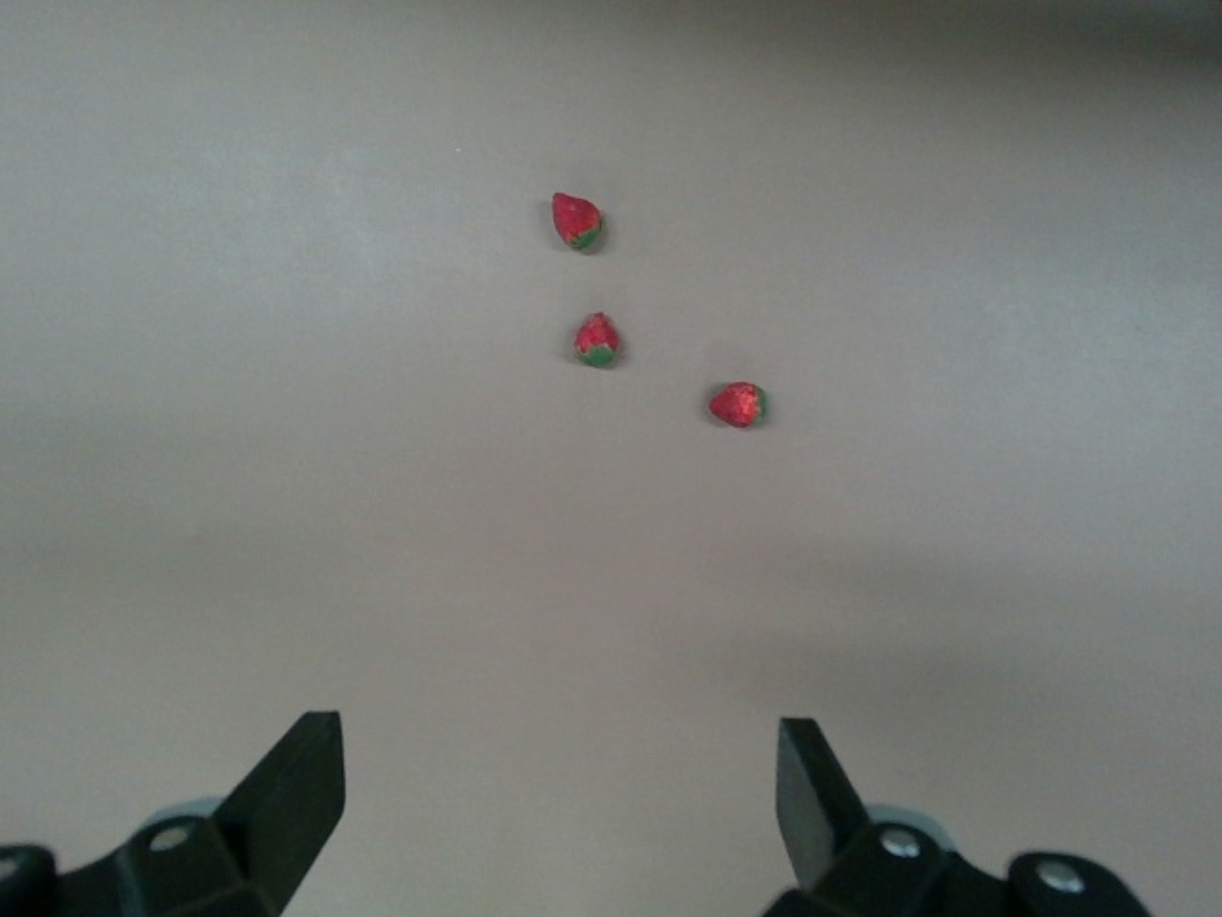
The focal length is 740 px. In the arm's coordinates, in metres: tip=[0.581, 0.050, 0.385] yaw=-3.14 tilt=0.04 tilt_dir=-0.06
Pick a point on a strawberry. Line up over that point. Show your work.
Strawberry: at (579, 220)
Where the gripper would land: (616, 482)
Gap right in the image: about -0.023 m
Gap up in the image: about 0.183 m
Image right, in the arm's axes = (cos(yaw), sin(yaw)) = (cos(-3.14), sin(-3.14)) = (-1.000, -0.002)
Image up, in the arm's axes = (-sin(yaw), cos(yaw)) = (0.002, -1.000)
Move = gap right * image right + gap up * image up = -0.023 * (-1.000, -0.002) + 0.183 * (0.002, -1.000) = (0.023, -0.183) m
New position = tip + move = (0.581, 0.050) + (0.023, -0.183) = (0.604, -0.133) m
Length of the move = sqrt(0.023^2 + (-0.183)^2) = 0.184 m
Lined up already (within 0.02 m)? 0.184 >= 0.02, so no
